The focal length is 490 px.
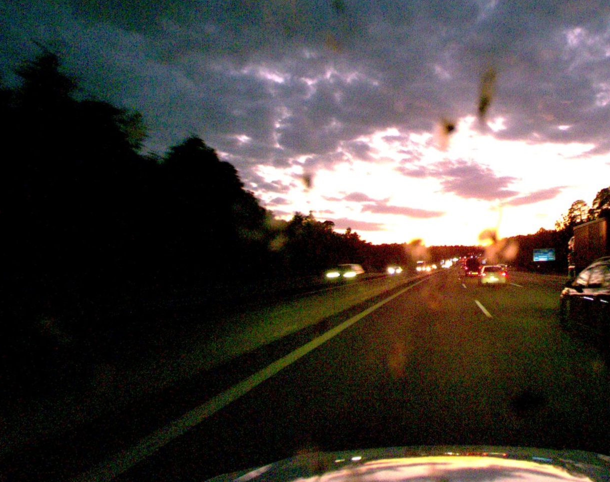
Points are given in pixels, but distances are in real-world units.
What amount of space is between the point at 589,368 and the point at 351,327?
682 centimetres

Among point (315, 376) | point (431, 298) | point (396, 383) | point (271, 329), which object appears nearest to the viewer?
point (396, 383)

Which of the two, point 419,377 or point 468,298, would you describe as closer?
point 419,377

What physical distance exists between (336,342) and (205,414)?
15.8ft

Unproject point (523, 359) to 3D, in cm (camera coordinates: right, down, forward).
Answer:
(338, 186, 710)

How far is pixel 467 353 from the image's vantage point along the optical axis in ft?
26.0

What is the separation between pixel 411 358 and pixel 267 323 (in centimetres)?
373

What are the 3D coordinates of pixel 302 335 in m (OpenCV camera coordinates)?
(-0.06, 2.10, 11.36)

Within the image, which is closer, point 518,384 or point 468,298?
point 518,384

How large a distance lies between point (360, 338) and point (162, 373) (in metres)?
4.58

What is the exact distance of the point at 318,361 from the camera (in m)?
8.08

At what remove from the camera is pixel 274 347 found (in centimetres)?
972

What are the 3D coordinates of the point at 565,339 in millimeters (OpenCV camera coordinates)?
(5093, 1947, 8745)

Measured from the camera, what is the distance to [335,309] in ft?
52.0

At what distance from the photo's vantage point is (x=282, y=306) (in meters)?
11.6

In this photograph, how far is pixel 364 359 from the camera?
8071 millimetres

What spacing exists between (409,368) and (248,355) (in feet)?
10.5

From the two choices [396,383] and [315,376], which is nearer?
[396,383]

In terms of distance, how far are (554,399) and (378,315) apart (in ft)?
33.8

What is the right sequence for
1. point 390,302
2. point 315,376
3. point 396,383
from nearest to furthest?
point 396,383
point 315,376
point 390,302

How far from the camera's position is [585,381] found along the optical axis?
5509mm

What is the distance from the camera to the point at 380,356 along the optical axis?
812 cm

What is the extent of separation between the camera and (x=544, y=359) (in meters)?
7.04
